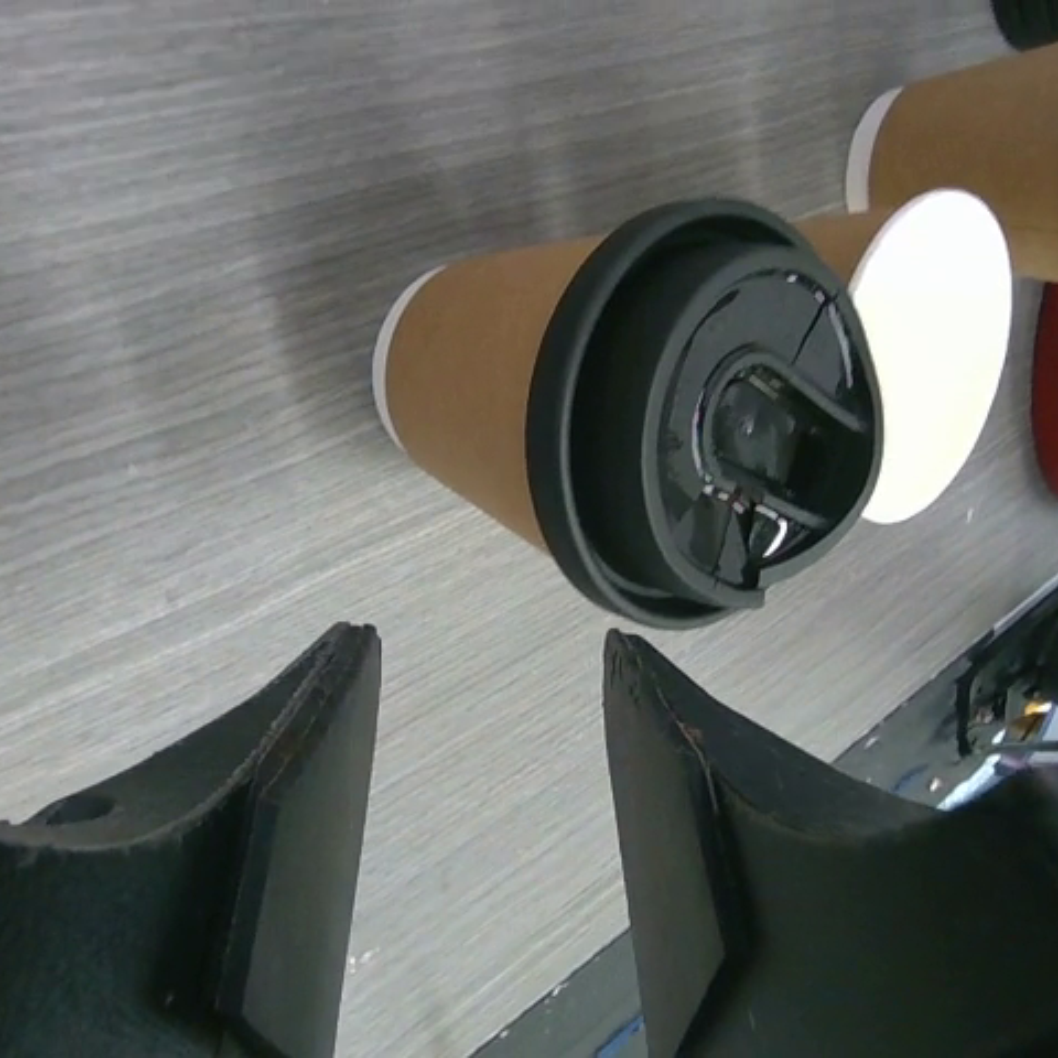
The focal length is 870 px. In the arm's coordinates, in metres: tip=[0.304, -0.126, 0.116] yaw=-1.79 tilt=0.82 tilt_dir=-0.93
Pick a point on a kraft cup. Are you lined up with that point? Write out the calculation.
Kraft cup: pixel (1012, 131)
Spot straight below the gripper: (263, 510)
Gap right in the image ≈ 0.233 m
Gap up in the image ≈ 0.107 m
Image right, in the arm's axes = (cos(yaw), sin(yaw)) = (cos(-1.79), sin(-1.79)) = (-0.217, -0.976)
Image up, in the arm's axes = (-sin(yaw), cos(yaw)) = (0.976, -0.217)
Move = gap right · image right + gap up · image up = 0.233 · (-0.217, -0.976) + 0.107 · (0.976, -0.217) = (0.054, -0.251) m
New position = tip + move = (0.304, -0.126) + (0.054, -0.251) = (0.358, -0.377) m
Distance to move = √(0.054² + (-0.251)²) = 0.257 m
Lined up (within 0.02 m)? 0.257 ≥ 0.02, so no
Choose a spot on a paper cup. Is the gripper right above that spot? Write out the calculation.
Paper cup: pixel (929, 274)
Spot straight below the gripper: (263, 510)
Gap right in the image ≈ 0.146 m
Gap up in the image ≈ 0.062 m
Image right, in the arm's axes = (cos(yaw), sin(yaw)) = (cos(-1.79), sin(-1.79)) = (-0.217, -0.976)
Image up, in the arm's axes = (-sin(yaw), cos(yaw)) = (0.976, -0.217)
Move = gap right · image right + gap up · image up = 0.146 · (-0.217, -0.976) + 0.062 · (0.976, -0.217) = (0.029, -0.156) m
New position = tip + move = (0.304, -0.126) + (0.029, -0.156) = (0.333, -0.282) m
Distance to move = √(0.029² + (-0.156)²) = 0.159 m
Lined up (within 0.02 m)? 0.159 ≥ 0.02, so no
